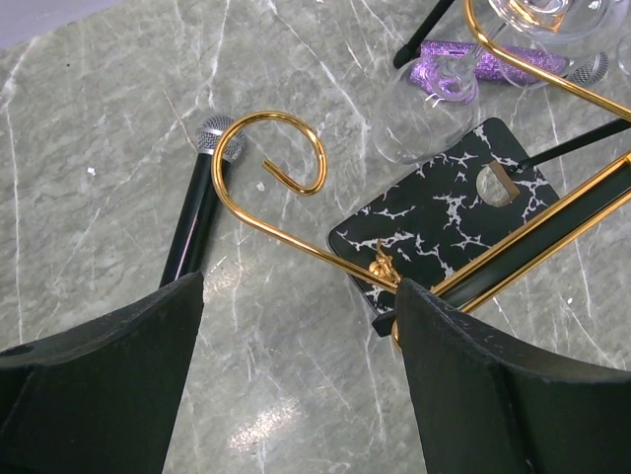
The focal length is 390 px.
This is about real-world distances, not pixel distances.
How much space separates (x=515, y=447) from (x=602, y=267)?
529 millimetres

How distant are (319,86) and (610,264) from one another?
0.425 m

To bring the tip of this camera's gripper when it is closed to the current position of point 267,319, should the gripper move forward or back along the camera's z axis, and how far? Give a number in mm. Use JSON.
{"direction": "forward", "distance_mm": 275}

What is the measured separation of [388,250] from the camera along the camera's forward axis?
42.9 centimetres

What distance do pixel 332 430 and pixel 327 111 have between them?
14.30 inches

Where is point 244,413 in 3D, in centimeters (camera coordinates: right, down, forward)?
(-7.5, 18.5, 40.9)

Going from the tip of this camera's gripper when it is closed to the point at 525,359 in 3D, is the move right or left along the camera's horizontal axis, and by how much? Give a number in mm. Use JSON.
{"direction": "right", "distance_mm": 46}

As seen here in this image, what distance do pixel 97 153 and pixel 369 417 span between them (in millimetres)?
419

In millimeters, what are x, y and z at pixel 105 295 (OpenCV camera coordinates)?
(-222, 60, 407)

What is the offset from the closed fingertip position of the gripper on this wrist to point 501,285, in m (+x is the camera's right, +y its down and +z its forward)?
(0.094, 0.004, 0.032)

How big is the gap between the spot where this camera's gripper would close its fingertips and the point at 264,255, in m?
0.287

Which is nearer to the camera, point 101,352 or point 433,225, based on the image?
point 101,352

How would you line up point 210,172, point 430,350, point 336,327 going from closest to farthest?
point 430,350, point 210,172, point 336,327

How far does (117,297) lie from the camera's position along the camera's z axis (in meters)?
0.408

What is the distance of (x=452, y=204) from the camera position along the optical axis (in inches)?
17.51

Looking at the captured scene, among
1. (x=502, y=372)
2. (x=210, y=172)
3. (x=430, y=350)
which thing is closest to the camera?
(x=502, y=372)

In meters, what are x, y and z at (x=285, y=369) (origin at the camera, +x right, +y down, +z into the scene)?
(-0.031, 0.142, 0.420)

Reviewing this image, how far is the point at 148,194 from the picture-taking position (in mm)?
425

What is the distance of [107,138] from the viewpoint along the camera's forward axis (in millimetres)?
427

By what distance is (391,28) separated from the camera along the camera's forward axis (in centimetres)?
48.5

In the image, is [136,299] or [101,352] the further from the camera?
[136,299]

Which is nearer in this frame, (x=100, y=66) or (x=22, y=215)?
(x=22, y=215)

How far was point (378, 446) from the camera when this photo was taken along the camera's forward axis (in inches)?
16.59

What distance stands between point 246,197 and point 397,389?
275 millimetres

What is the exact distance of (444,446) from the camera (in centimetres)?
9.4

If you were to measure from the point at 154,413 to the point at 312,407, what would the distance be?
0.343m

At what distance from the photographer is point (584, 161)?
494mm
